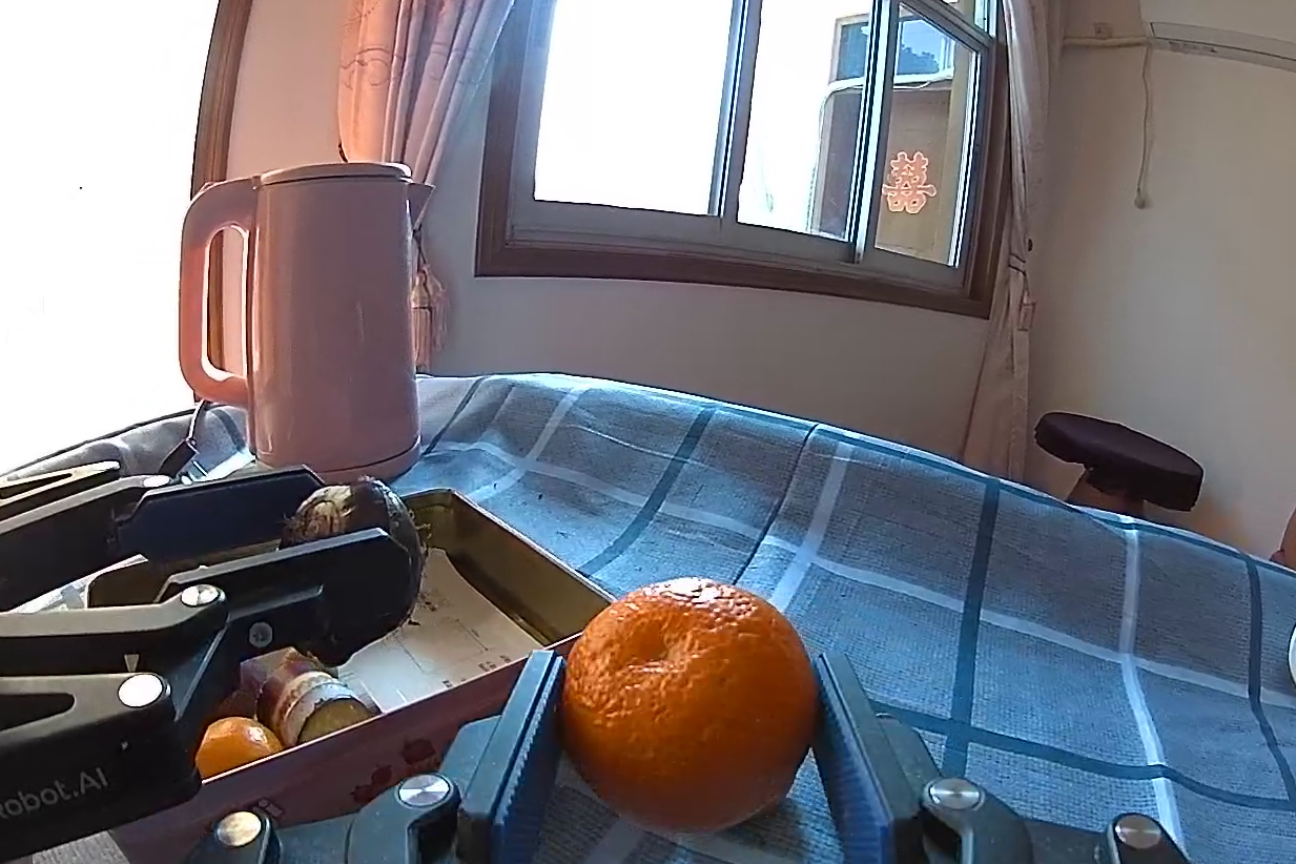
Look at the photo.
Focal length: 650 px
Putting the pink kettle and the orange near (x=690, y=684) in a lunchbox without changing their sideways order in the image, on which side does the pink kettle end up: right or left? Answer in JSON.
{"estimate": "left"}
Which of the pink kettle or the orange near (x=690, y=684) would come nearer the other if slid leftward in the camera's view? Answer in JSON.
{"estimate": "the orange"}
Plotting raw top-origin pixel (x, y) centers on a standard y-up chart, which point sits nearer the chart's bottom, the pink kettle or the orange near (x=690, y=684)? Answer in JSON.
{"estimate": "the pink kettle"}
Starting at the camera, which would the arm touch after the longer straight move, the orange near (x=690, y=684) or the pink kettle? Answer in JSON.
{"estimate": "the pink kettle"}
